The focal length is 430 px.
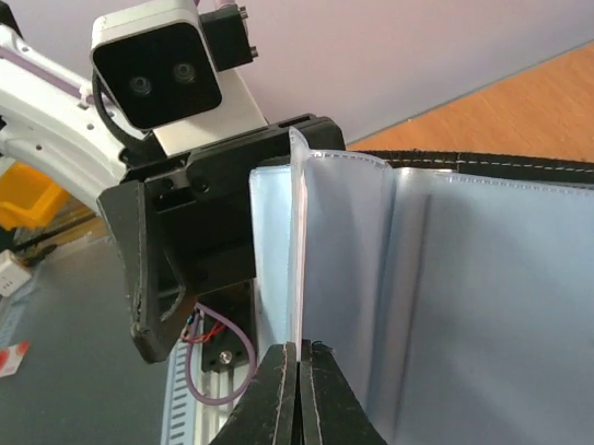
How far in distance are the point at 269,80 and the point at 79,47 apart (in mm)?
284

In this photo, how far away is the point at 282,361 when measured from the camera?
84mm

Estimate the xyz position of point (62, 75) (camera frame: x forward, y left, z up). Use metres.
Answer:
(0.343, 0.190, 0.119)

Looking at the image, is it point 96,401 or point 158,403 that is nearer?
point 158,403

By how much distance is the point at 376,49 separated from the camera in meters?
0.676

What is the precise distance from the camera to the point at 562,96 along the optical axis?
1.919 feet

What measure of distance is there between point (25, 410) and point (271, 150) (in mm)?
618

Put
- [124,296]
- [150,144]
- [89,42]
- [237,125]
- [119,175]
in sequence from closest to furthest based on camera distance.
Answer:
1. [237,125]
2. [150,144]
3. [119,175]
4. [89,42]
5. [124,296]

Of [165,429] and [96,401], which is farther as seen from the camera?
[96,401]

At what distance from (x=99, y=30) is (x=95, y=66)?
0.044 ft

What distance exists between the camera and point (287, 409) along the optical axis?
0.067m

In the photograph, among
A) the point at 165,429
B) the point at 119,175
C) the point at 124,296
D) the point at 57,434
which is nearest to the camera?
the point at 119,175

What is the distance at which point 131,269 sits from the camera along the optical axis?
15.0cm

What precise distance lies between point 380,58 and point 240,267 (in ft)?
1.889

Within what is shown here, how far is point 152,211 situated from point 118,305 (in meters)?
0.542

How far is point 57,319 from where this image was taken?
702 mm

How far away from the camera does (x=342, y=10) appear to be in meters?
0.630

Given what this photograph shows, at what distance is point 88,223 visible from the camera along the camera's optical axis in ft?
2.891

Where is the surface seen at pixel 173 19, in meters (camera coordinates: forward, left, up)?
(0.153, 0.045, 0.073)

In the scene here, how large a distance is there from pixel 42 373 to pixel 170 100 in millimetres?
620

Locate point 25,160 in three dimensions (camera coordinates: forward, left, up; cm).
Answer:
(42.2, 27.0, 6.2)

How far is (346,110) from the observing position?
0.740m
